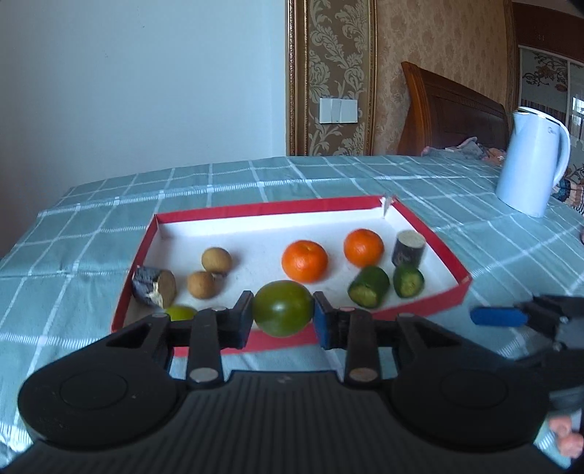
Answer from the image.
distance the dark green fruit near (283, 308) and the red tray near (451, 261)

Approximately 212 mm.

The spot at pixel (278, 265) is how far from the camera?

Approximately 284 mm.

Depth comparison between the dark green fruit near (283, 308) and the red tray near (451, 261): which is farther?

The red tray.

What's the z-distance of the spot at pixel (510, 244) from the camera?

Approximately 322 mm.

